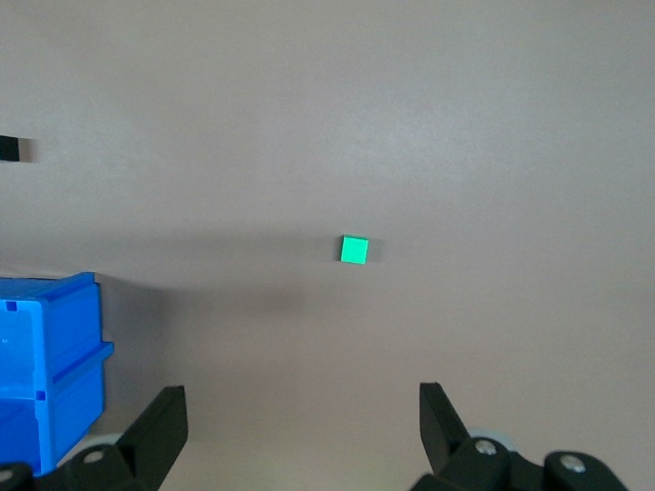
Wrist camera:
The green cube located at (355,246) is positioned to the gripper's right.
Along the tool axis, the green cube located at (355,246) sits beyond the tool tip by 413 mm.
